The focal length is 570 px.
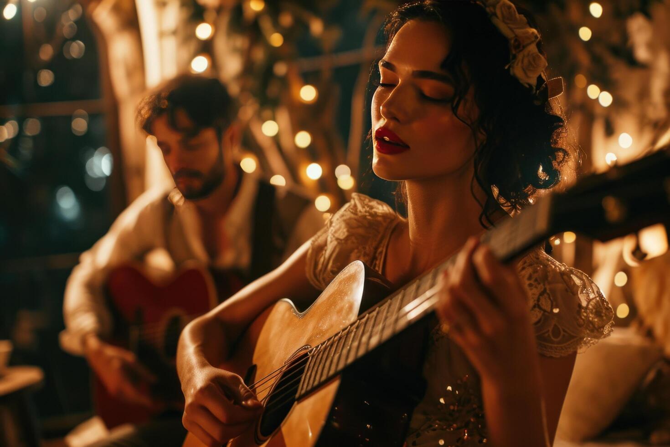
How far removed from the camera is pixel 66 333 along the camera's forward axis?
2.32m

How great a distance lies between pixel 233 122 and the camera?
1.93 metres

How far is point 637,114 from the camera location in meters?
2.33

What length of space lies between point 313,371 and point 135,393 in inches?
58.3

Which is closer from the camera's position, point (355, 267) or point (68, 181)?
point (355, 267)

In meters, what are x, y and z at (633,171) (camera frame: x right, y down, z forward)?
(0.28, -0.05, 0.53)

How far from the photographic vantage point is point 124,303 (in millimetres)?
2168

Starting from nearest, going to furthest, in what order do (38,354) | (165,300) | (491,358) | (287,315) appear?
(491,358), (287,315), (165,300), (38,354)

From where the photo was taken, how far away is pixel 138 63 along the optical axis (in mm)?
3062

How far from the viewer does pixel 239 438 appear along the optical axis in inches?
36.7

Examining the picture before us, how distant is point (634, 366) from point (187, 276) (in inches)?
59.1

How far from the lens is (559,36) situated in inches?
89.5

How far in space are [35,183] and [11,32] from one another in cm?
86

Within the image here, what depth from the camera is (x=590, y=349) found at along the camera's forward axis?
1.82 meters

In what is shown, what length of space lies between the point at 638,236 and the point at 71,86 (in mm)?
3619

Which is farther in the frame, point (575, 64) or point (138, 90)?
point (138, 90)

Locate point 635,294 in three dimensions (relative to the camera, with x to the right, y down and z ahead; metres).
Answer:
(1.12, 0.26, 2.11)

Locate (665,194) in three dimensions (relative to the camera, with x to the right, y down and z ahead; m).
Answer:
(0.30, -0.03, 0.51)

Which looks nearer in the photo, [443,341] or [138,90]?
[443,341]

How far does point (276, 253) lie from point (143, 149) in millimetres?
1520

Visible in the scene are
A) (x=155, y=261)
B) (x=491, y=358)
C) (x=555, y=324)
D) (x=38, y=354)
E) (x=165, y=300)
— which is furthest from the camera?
(x=38, y=354)

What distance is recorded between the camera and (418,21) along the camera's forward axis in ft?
3.10

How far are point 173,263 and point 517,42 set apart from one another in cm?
169
